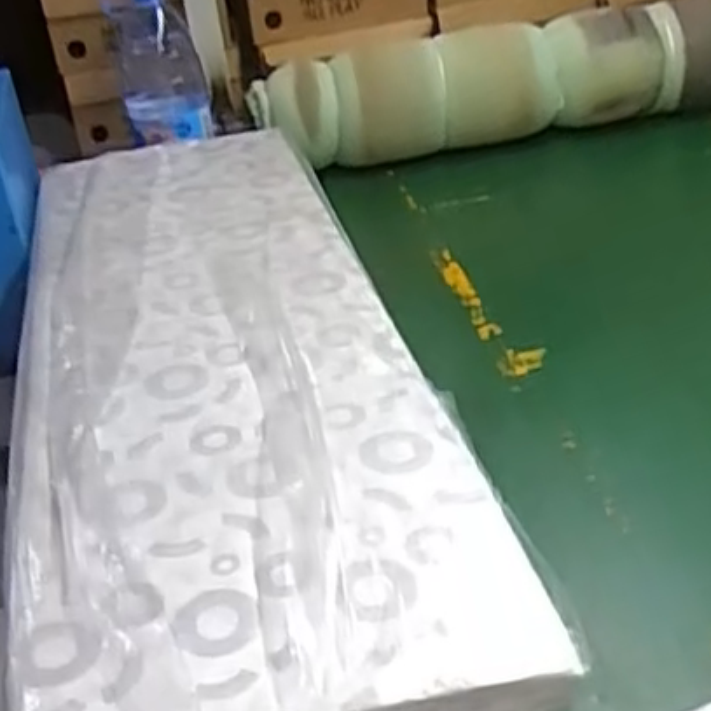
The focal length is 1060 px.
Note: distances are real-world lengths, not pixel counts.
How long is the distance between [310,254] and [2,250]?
1.053 ft

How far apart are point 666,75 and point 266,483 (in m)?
0.990

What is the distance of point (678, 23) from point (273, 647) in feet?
3.856

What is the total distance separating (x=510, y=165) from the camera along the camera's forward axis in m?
1.460

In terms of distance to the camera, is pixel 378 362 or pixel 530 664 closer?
pixel 530 664

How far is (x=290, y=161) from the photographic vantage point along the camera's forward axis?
1.161m

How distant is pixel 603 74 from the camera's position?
1411 mm

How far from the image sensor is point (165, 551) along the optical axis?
0.623m

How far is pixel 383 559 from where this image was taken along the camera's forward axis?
61.1 cm

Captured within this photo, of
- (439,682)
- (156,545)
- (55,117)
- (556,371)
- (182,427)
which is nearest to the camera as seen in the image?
(439,682)

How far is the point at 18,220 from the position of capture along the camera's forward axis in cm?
103.6

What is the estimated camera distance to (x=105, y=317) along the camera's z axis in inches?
34.77

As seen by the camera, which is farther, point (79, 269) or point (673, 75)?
point (673, 75)

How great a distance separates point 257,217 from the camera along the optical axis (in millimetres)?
1032

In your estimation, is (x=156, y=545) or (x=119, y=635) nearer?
(x=119, y=635)

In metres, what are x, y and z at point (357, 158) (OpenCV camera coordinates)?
(0.002, -0.275, 1.483)

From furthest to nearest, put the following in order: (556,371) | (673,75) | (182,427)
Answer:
(673,75)
(556,371)
(182,427)

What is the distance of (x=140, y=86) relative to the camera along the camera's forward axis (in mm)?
1303

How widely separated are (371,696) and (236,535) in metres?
0.146

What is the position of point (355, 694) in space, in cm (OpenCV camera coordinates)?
(0.0, 16.9, 52.5)

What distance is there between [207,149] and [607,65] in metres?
0.553

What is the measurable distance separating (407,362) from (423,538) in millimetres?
199

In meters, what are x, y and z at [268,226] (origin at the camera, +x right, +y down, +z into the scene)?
(-0.084, -0.124, 1.017)
